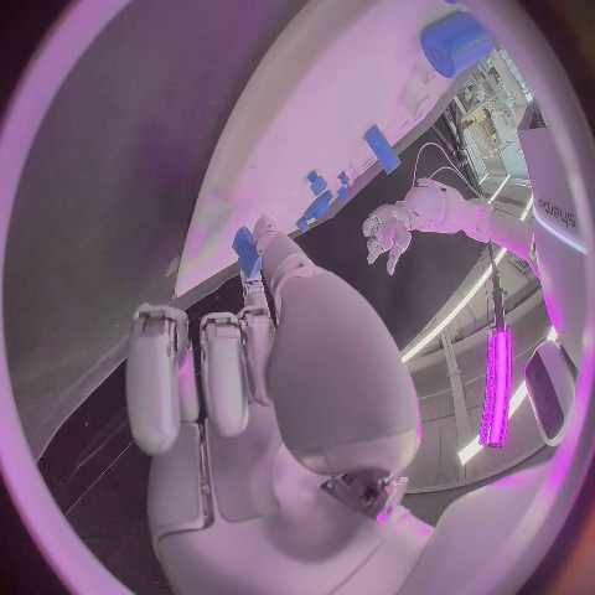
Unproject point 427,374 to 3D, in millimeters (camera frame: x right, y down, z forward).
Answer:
(2257, 1042, 2159)

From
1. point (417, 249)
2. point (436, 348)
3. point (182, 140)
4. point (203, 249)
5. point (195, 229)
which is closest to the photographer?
point (182, 140)

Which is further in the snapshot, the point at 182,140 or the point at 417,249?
the point at 417,249

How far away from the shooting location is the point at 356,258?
108.2 centimetres

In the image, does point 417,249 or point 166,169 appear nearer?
point 166,169

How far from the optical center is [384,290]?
1.12m

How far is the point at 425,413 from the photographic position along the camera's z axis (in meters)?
1.97

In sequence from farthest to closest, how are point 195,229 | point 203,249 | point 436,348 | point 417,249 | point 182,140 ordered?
point 436,348, point 417,249, point 203,249, point 195,229, point 182,140

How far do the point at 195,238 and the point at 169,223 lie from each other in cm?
2.7

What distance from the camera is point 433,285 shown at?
1.02 m

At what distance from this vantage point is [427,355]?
7.476ft

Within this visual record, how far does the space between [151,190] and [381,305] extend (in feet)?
4.41

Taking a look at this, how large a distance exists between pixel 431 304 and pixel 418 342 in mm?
1257

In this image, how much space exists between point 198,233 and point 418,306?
146.6 cm

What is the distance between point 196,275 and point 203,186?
113mm

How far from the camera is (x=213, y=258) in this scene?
6.45 inches

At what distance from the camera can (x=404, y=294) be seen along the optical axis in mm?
1102

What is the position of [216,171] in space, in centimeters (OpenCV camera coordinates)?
(-3.8, -5.1, 7.1)

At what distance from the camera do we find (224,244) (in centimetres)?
15.8

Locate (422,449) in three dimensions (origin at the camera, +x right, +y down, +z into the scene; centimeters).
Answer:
(194.5, 182.6, 166.1)

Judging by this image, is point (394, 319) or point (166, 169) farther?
point (394, 319)

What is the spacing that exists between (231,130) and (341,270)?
114.1 centimetres

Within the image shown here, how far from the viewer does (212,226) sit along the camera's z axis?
11.2 centimetres
